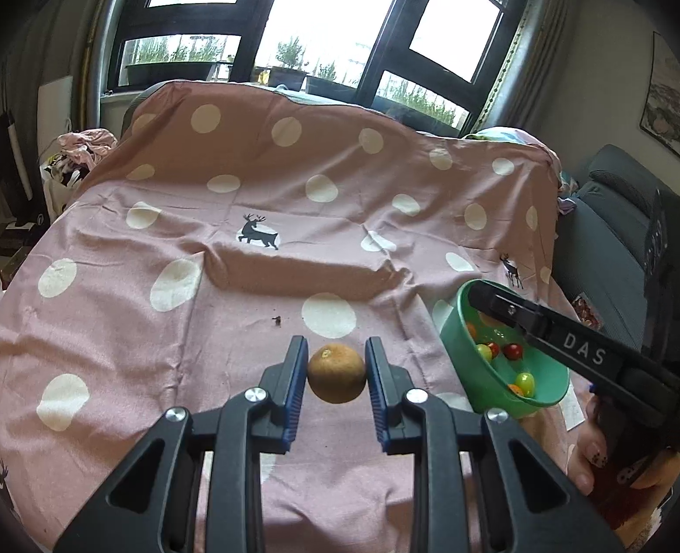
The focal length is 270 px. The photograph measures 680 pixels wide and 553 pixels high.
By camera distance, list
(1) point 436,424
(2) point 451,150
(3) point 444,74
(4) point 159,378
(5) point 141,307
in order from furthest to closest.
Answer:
(3) point 444,74 > (2) point 451,150 > (5) point 141,307 > (4) point 159,378 > (1) point 436,424

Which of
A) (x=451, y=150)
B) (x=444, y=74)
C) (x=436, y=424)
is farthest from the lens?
(x=444, y=74)

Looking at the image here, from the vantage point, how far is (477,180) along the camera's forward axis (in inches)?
24.11

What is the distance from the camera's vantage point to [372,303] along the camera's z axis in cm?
34.4

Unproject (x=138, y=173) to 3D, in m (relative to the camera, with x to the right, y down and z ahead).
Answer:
(-0.421, -0.216, 0.410)

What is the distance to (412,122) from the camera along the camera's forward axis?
123.5cm

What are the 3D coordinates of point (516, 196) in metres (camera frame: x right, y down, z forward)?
(0.466, -0.213, 0.573)

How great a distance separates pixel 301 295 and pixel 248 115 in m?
0.42

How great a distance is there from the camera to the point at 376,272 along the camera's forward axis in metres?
0.35

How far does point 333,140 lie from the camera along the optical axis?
538 millimetres

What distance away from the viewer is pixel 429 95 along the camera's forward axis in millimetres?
1133

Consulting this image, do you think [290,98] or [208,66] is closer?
[290,98]

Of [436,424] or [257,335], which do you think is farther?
[257,335]

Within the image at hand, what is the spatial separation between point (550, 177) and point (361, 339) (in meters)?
0.74

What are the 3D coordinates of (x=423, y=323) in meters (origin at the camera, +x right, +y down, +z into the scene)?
(0.101, 0.057, 0.308)

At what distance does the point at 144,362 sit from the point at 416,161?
662 mm

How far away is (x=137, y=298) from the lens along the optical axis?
227 mm

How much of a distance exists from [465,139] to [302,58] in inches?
34.10

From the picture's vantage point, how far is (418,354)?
0.920 ft

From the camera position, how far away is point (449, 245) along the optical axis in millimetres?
551

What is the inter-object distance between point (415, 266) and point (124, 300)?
426 millimetres

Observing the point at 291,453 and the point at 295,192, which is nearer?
the point at 291,453

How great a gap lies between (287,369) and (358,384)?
31 mm
